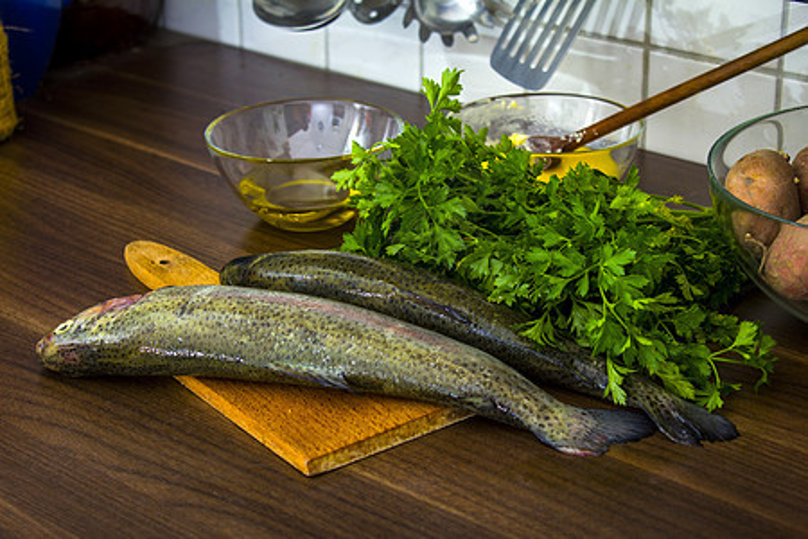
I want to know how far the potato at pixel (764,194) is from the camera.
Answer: Depth: 92.0cm.
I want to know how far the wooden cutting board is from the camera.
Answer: Depth: 90.4cm.
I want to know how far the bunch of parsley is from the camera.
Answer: Depth: 89.7cm.
